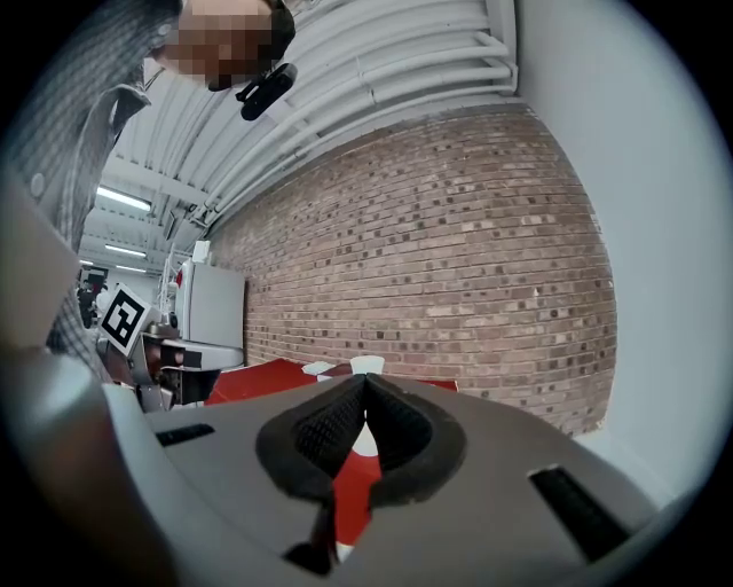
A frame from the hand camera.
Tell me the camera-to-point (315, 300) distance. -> roughly 1136 millimeters
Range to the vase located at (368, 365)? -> roughly 378 millimeters
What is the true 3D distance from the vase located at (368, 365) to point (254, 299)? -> roughly 1517 millimeters
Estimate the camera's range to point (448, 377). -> roughly 741 millimeters
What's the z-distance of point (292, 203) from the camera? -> roughly 1386 millimeters
